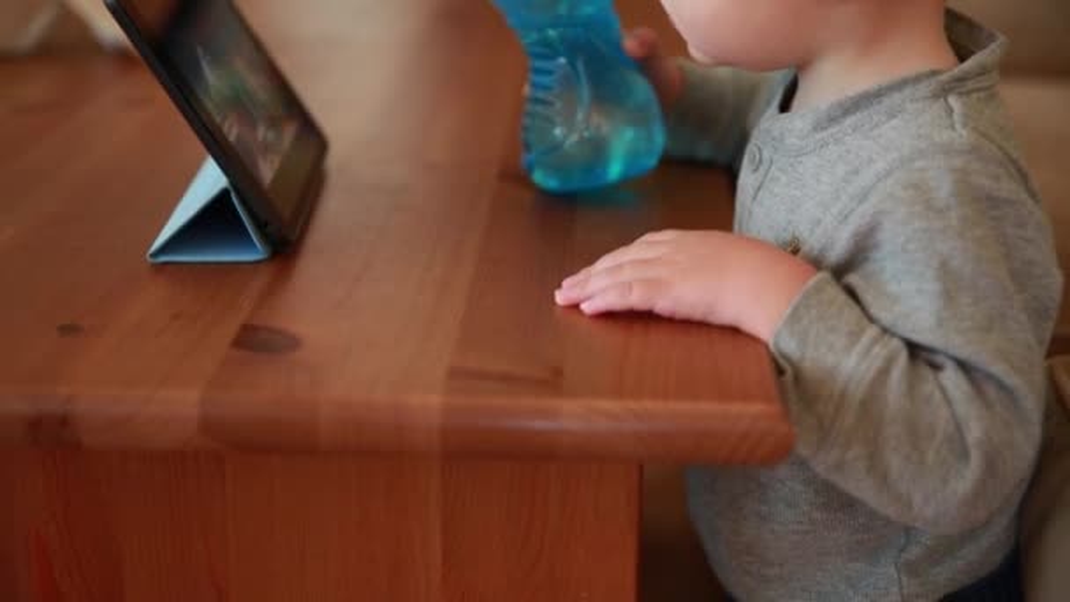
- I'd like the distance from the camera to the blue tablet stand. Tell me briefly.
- 1193 mm from the camera.
